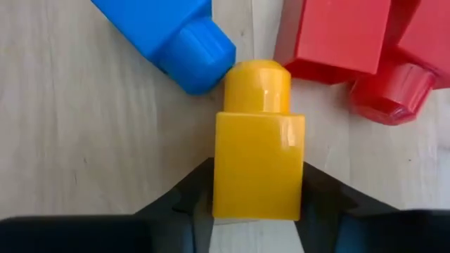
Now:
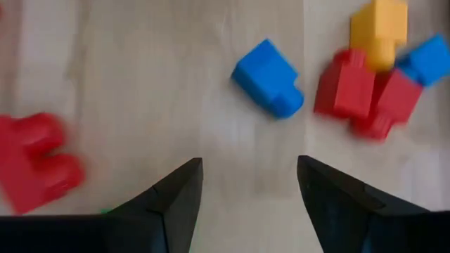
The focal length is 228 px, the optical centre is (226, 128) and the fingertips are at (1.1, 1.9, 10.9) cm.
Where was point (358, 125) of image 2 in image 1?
[356, 90]
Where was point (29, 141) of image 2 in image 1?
out of view
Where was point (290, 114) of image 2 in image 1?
[211, 85]
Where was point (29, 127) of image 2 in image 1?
out of view
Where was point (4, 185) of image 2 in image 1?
out of view
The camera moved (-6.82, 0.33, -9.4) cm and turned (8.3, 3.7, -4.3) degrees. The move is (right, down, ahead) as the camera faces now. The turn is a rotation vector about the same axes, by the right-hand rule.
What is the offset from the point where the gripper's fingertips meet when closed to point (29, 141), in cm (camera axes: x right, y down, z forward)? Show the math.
Match in image 1: out of view, so can't triangulate
Estimated depth ≈ 14.8 cm
Right of the camera ≈ -13.0 cm
Down from the camera ≈ 0.9 cm
From the fingertips = (right, down, depth) − fingertips = (-13.0, 0.9, 14.8) − (1.1, 1.9, 10.9) = (-14.1, -1.0, 3.9) cm
Would the fingertips close on that exact spot? no
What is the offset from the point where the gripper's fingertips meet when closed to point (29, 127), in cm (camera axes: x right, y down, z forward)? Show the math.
Match in image 1: out of view, so can't triangulate
Estimated depth ≈ 14.9 cm
Right of the camera ≈ -13.1 cm
Down from the camera ≈ 0.0 cm
From the fingertips = (right, down, depth) − fingertips = (-13.1, 0.0, 14.9) − (1.1, 1.9, 10.9) = (-14.2, -1.9, 4.0) cm
Would the fingertips close on that exact spot? no
